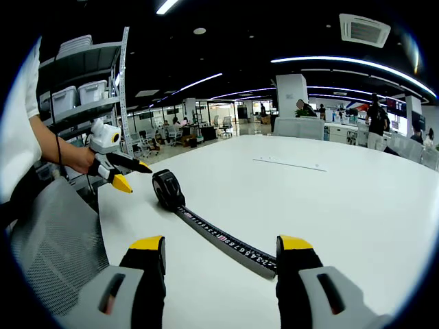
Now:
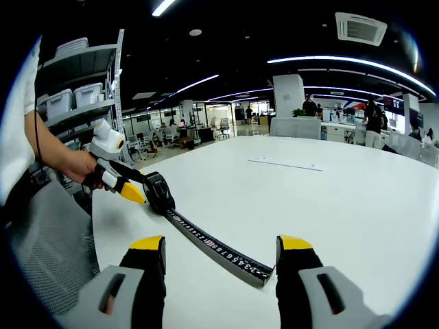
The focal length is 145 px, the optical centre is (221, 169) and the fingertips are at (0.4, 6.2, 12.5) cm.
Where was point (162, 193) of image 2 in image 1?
[173, 190]
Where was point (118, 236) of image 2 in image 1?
[127, 233]
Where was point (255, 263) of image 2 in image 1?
[267, 256]
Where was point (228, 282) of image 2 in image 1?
[238, 276]
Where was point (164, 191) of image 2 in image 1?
[176, 188]
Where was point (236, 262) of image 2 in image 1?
[248, 256]
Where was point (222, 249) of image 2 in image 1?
[235, 243]
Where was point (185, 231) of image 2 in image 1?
[197, 227]
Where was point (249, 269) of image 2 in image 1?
[261, 261]
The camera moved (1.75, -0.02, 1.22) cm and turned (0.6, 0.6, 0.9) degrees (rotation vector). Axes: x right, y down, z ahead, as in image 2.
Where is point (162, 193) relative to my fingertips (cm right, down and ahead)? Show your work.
In image 1: (173, 190)
Lens distortion: too large to triangulate
Depth by eye: about 28.1 cm
Right of the camera: about -12.3 cm
Down from the camera: about 5.0 cm
From the fingertips = (right, down, depth) - fingertips = (-12.3, 5.0, 28.1) - (0.4, 6.2, 12.5) = (-12.7, -1.2, 15.6) cm
Between the fingers? no
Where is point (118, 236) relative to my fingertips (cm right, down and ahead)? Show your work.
In image 1: (127, 233)
Lens distortion: too large to triangulate
Depth by eye: about 21.7 cm
Right of the camera: about -21.1 cm
Down from the camera: about 13.7 cm
From the fingertips = (right, down, depth) - fingertips = (-21.1, 13.7, 21.7) - (0.4, 6.2, 12.5) = (-21.5, 7.5, 9.2) cm
Between the fingers? no
